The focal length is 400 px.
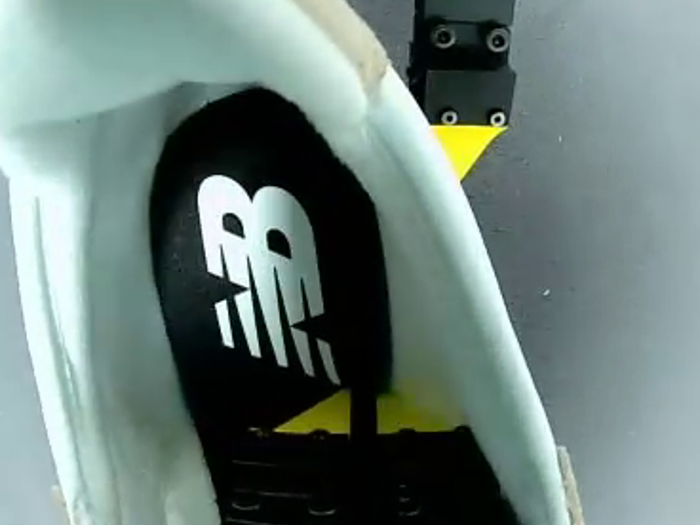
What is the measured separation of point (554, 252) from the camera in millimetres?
134

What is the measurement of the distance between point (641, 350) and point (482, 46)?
14.2cm

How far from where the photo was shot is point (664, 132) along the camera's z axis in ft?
0.43

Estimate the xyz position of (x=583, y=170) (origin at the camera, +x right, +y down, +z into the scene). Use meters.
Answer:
(0.089, -0.034, 0.133)

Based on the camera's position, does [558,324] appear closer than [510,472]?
No

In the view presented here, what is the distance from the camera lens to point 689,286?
0.13m

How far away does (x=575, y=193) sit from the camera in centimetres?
13.3

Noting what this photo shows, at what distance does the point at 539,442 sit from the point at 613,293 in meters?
0.10

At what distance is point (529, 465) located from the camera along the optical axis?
0.204ft

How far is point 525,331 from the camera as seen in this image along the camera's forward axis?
5.33 inches

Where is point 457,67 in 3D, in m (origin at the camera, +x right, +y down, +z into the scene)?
(0.022, -0.040, 0.074)

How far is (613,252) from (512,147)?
5.9 centimetres

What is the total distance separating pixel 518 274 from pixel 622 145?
73 millimetres

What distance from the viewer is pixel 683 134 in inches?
5.12

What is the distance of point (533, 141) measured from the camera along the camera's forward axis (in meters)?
0.13

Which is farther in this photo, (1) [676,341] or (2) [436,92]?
(1) [676,341]

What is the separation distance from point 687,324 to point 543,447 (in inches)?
5.42

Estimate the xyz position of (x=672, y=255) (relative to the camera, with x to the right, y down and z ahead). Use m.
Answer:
(0.138, 0.000, 0.132)

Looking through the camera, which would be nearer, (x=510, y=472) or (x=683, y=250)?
(x=510, y=472)

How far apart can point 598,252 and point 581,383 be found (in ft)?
0.17

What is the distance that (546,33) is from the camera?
13.1 centimetres
